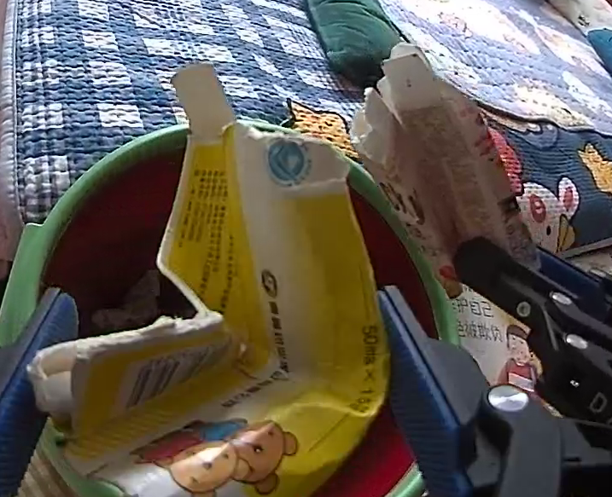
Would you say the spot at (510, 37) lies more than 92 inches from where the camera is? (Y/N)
N

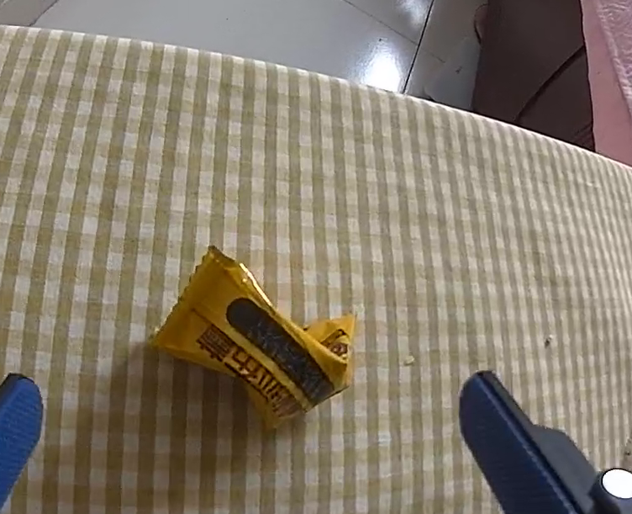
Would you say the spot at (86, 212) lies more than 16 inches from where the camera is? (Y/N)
N

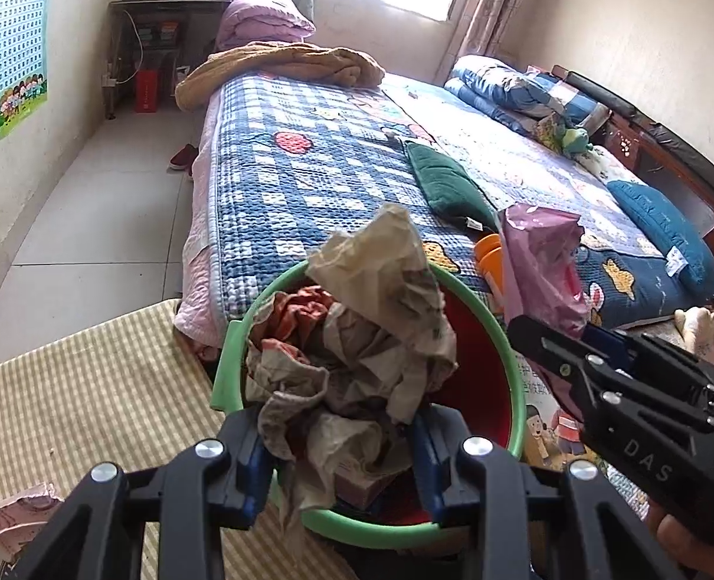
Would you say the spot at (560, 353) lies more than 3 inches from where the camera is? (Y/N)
Y

